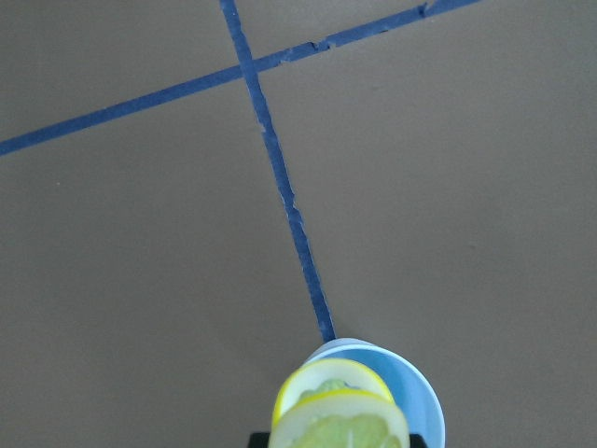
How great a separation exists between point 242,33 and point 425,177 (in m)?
0.163

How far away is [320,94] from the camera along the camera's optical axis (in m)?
0.298

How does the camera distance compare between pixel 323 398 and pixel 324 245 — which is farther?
pixel 324 245

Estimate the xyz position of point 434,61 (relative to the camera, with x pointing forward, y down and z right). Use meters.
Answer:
(0.297, -0.111, 0.093)

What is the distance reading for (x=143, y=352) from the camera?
287mm

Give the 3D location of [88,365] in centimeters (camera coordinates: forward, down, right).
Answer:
(28.8, 9.5, -14.1)

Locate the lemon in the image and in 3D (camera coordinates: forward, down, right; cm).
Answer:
[339, 422], at (12.7, 5.9, 1.2)

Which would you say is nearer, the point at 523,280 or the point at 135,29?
the point at 523,280

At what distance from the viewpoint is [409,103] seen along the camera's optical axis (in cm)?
29.5

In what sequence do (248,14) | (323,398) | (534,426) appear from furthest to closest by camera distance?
(248,14), (534,426), (323,398)

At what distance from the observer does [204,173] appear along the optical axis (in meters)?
0.296

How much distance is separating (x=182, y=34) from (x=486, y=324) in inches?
11.31

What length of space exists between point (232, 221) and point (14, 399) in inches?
7.42

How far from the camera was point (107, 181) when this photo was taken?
0.981 feet

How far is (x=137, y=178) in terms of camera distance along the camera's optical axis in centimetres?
29.8

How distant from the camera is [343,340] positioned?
273 millimetres

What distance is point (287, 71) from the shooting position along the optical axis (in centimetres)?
30.1

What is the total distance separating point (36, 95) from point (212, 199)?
14.9 cm

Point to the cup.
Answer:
[415, 397]
